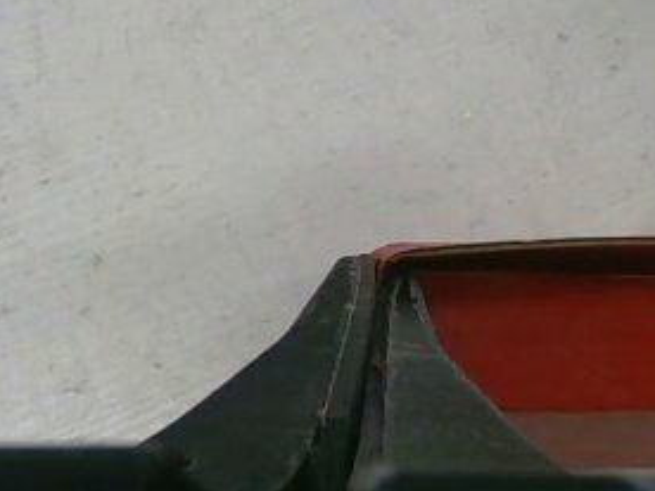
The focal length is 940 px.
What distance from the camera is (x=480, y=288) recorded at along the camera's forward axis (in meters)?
0.16

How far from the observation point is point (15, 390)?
0.22 m

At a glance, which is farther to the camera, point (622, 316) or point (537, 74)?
point (537, 74)

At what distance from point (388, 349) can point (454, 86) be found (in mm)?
167

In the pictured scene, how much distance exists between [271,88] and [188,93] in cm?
2.2

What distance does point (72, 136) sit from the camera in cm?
24.5

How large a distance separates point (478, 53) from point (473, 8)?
0.02m

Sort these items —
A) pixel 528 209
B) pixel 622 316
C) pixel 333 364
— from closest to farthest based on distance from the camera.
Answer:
1. pixel 333 364
2. pixel 622 316
3. pixel 528 209

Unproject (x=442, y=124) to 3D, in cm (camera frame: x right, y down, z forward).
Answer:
(3.2, -3.4, 25.6)

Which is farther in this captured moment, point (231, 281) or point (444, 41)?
point (444, 41)

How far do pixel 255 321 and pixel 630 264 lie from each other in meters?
0.10

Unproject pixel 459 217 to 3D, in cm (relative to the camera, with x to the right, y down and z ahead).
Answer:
(3.5, -0.8, 24.7)

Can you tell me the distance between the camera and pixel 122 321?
0.23 meters

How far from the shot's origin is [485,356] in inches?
6.12

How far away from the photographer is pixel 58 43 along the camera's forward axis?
0.25 meters

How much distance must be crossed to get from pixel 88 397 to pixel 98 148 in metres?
0.06

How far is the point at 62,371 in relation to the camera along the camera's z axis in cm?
22.4

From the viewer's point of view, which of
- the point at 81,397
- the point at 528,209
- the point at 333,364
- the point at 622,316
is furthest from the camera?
the point at 528,209

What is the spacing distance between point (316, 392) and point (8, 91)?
0.18m

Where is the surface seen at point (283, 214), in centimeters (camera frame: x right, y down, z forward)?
(-1.1, -0.8, 24.2)

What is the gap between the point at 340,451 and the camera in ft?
0.26

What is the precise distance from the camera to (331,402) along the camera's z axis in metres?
0.09
